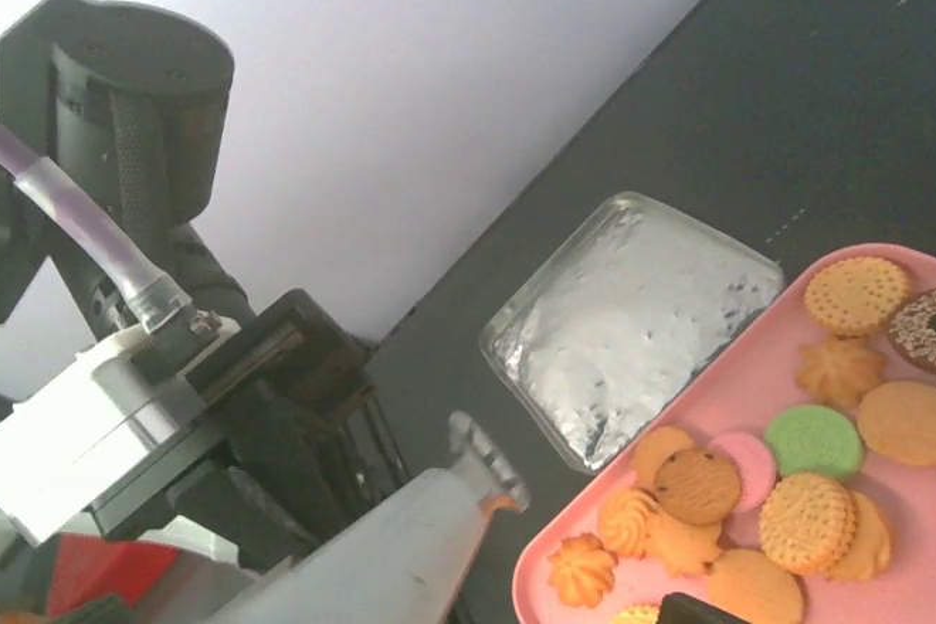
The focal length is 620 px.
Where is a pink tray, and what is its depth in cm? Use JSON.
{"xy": [931, 589], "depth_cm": 25.9}
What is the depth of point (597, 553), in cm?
36.3
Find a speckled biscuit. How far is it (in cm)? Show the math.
Location: (697, 481)
Edge pixels: (697, 448), (697, 524)
Span in pixels = 524 - 448 = 76 px
True span ~ 3.9 cm
Distance = focal length * true span / span in pixels = 620 * 3.9 / 76 = 31.8 cm
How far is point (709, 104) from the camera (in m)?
0.517
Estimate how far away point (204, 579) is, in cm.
66.5
